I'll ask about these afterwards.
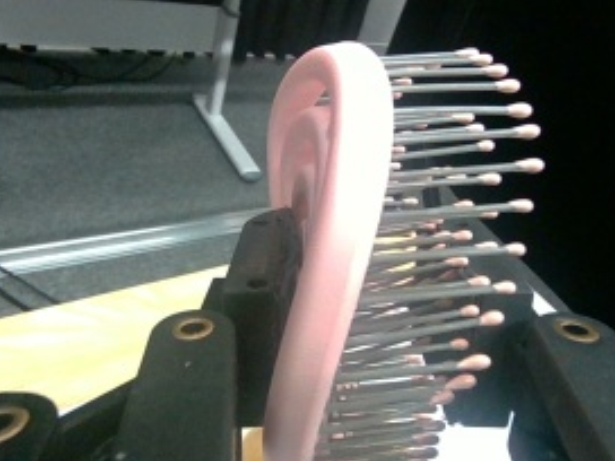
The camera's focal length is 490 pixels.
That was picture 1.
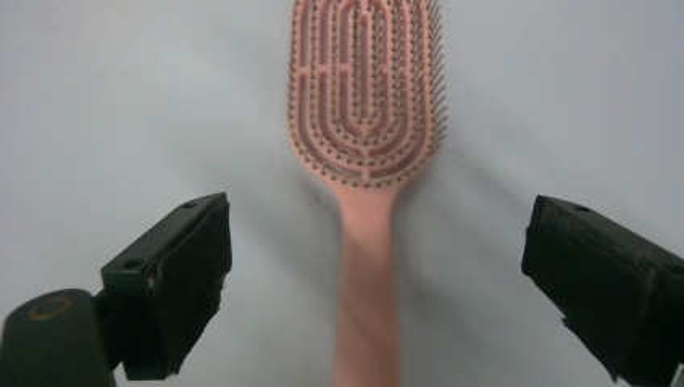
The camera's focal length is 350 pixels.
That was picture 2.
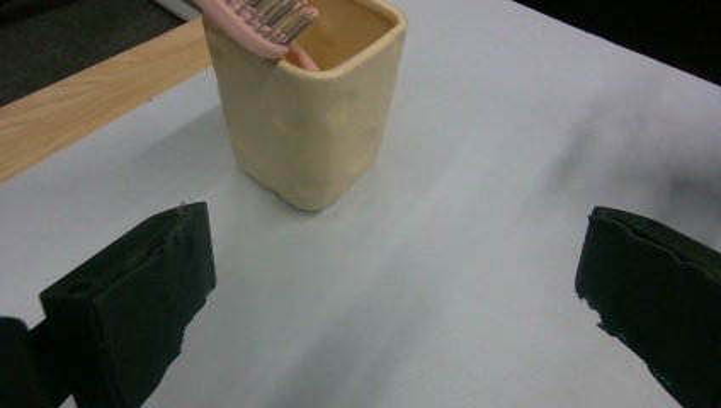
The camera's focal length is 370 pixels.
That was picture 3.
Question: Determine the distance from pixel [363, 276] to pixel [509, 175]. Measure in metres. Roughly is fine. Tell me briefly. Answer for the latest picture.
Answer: 0.15 m or so.

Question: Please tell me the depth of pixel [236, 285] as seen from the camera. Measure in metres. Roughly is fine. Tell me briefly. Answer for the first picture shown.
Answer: Estimated at 0.08 m.

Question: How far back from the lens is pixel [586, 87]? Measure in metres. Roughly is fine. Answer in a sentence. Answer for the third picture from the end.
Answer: It's roughly 0.84 m from the lens.

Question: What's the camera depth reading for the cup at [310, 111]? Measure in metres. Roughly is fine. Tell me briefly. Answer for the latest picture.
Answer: Maybe 0.17 m.

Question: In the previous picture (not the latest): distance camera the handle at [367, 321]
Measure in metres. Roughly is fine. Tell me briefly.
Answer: Roughly 0.15 m from the viewpoint.

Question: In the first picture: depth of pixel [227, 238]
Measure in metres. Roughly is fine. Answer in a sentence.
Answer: The camera is 1.37 m from pixel [227, 238].

